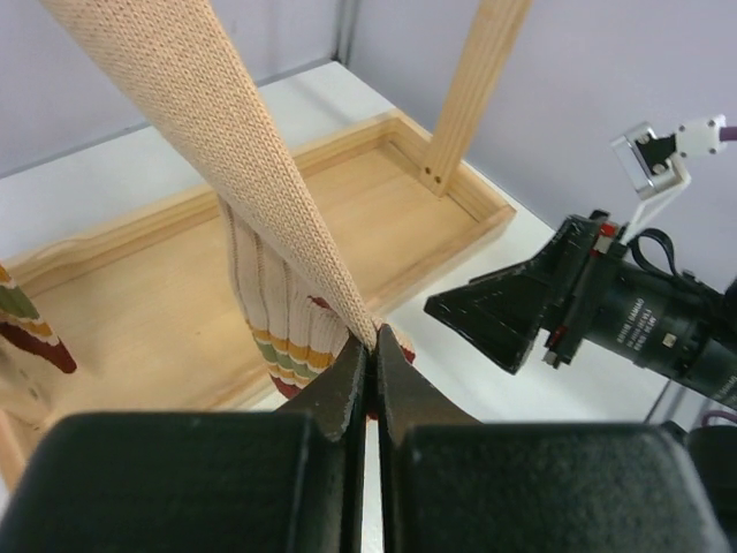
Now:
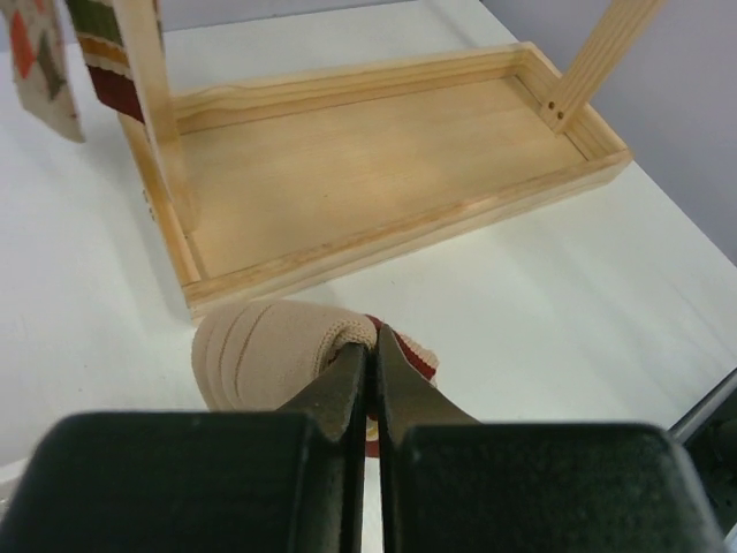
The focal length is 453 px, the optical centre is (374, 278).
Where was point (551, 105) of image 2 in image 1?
[427, 170]
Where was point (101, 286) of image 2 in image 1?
out of view
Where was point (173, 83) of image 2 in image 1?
[11, 238]
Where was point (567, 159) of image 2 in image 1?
[453, 222]
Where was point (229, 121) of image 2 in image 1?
[79, 272]
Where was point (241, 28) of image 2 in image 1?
[87, 154]
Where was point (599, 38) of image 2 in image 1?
[452, 107]
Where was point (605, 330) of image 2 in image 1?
[516, 406]
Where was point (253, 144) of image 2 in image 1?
[111, 292]
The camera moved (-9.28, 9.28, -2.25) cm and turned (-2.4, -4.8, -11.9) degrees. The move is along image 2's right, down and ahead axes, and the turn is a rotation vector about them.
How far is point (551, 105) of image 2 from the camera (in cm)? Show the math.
In image 1: (427, 170)
Lens distortion: small
With the camera's turn undone = (427, 170) rotated by (2.4, 4.8, 11.9) degrees = (490, 166)
Shift in x = 490 - 551 = -61 px
Pixels from centre = 490 - 374 = 116 px
Depth = (focal length * move right - pixels from centre * move ahead) / shift = (453 * (-9.28) - 116 * (-2.25)) / (-61) = (-4203.84 - (-261)) / (-61) = -3942.84 / (-61) = 64.6 cm
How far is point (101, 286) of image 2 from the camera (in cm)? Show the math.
In image 1: out of view, so can't triangulate
Depth: about 39.7 cm
